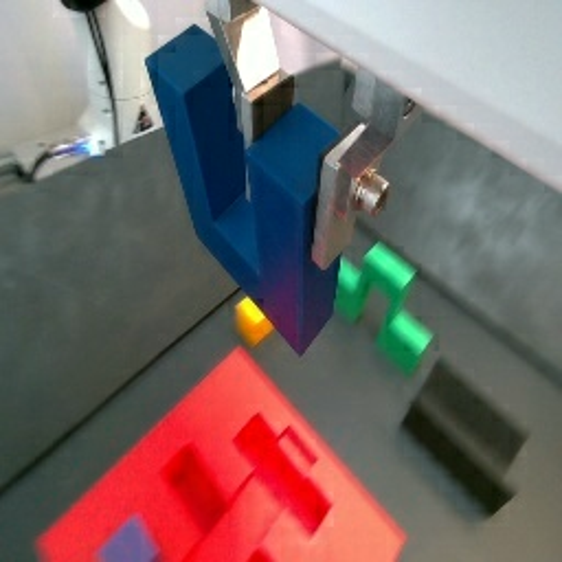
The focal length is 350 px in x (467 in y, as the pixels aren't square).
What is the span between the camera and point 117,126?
56.0cm

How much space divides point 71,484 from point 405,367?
1.402 ft

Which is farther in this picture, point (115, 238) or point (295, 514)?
point (115, 238)

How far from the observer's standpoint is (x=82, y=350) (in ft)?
1.318

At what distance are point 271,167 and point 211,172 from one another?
0.219 ft

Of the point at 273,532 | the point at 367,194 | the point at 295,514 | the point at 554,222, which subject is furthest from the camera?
the point at 554,222

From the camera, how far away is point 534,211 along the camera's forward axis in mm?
544

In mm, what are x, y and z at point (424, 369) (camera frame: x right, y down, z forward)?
(218, 94, 497)

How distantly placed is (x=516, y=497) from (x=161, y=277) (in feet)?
1.601

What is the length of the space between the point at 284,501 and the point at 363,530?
0.086 metres

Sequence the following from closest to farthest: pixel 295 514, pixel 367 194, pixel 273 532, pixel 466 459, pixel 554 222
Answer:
pixel 367 194 → pixel 273 532 → pixel 295 514 → pixel 466 459 → pixel 554 222

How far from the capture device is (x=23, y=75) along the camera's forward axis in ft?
2.283

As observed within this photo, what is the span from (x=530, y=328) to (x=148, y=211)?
0.582 m

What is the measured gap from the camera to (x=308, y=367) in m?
0.479

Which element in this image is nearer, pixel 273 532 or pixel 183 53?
pixel 183 53

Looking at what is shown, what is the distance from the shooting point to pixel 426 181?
2.036 ft

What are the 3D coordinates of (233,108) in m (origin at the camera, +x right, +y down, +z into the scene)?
(-0.021, -0.067, 0.176)

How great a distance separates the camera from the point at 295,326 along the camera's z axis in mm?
180

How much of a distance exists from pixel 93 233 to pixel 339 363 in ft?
1.132

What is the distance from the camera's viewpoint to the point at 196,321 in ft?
1.618

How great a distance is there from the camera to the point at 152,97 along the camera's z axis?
1.886ft

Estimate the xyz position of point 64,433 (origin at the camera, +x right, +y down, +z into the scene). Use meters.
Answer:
(-0.240, 0.129, 0.389)
